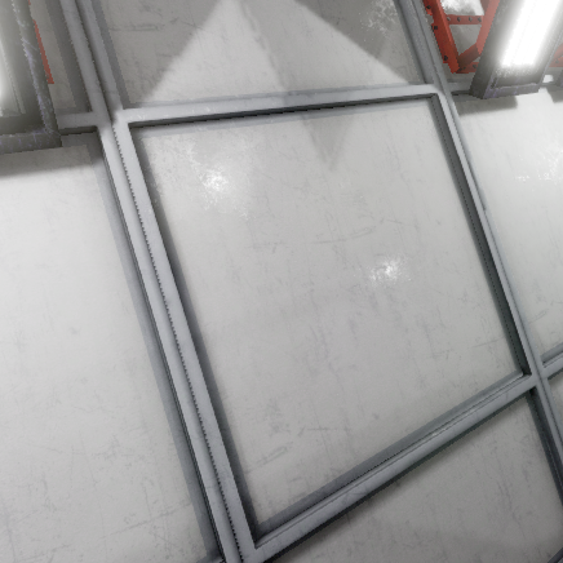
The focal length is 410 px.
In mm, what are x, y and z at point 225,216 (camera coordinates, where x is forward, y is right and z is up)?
(1878, -259, 303)

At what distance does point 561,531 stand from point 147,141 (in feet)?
10.3

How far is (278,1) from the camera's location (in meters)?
2.16

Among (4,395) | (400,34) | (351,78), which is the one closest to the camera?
(4,395)

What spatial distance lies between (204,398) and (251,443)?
0.31 metres

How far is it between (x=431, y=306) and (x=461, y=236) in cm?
51

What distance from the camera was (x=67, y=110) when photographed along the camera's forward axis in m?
1.65

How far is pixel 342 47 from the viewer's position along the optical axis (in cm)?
231

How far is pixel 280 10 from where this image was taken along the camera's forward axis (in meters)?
2.16

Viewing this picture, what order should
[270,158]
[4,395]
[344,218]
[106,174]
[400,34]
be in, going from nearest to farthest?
[4,395], [106,174], [270,158], [344,218], [400,34]

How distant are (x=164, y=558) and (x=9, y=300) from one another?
1.12 metres

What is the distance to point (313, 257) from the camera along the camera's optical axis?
205 centimetres

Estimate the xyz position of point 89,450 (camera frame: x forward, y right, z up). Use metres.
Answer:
(1.54, -0.71, -0.61)

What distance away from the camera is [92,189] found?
1.65m

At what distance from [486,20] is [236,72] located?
1576mm

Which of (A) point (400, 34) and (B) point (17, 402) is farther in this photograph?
(A) point (400, 34)

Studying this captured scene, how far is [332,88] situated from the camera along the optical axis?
88.3 inches

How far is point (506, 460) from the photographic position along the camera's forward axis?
2.42m

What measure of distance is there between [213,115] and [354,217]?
879 mm

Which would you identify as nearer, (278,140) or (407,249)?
(278,140)

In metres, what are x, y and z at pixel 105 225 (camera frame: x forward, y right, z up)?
(1.65, -0.71, 0.23)

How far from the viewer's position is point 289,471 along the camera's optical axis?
186 centimetres

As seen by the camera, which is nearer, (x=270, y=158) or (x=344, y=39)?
(x=270, y=158)
